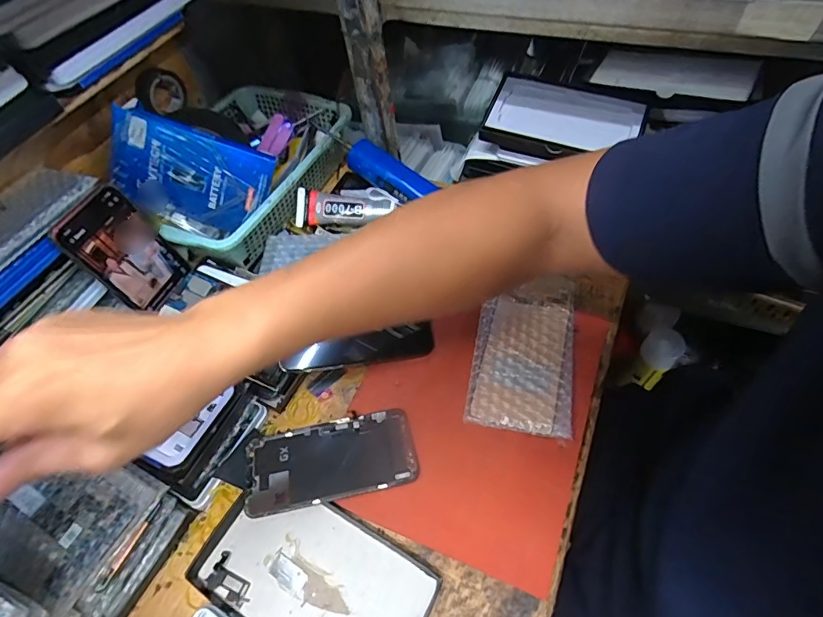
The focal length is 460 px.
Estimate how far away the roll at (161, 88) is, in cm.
54.1
